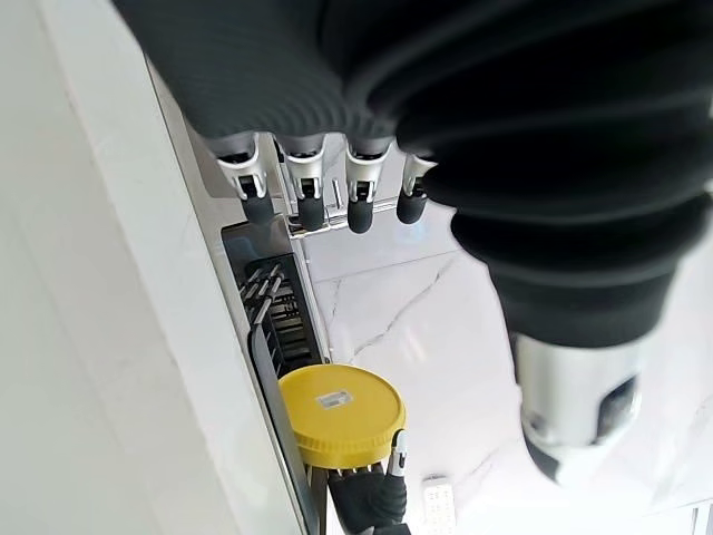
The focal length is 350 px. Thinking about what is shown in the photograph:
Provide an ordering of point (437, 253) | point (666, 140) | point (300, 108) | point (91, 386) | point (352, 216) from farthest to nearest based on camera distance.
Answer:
point (437, 253) > point (91, 386) > point (352, 216) > point (300, 108) > point (666, 140)

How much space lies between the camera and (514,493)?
98.8 cm

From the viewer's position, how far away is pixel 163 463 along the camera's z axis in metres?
0.256

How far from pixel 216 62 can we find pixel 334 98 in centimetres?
2.4

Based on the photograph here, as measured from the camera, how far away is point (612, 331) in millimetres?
76

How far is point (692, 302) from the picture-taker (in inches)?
33.32

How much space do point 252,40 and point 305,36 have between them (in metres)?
0.011

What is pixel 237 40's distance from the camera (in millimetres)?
66

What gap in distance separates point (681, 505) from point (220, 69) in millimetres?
1549

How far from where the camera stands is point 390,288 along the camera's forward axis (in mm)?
809

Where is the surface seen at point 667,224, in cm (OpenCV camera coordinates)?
(5.4, -1.1, 6.2)

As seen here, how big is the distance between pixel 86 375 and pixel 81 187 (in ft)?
0.426

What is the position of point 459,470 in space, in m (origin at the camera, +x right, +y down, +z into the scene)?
(0.260, 0.509, 0.957)

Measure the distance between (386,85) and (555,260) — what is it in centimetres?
4.7

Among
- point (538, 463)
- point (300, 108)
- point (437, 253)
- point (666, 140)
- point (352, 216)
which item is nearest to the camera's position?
point (666, 140)

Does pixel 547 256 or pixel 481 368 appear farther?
pixel 481 368

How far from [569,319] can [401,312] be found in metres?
0.753

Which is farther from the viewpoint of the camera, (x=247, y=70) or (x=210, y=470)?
(x=210, y=470)

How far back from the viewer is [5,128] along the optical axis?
0.640 ft

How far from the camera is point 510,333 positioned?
9.3 centimetres

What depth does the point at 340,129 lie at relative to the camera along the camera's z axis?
0.283 feet

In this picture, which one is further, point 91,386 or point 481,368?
point 481,368

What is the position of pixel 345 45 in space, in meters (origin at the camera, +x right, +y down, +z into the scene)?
(-0.003, -0.041, 0.060)
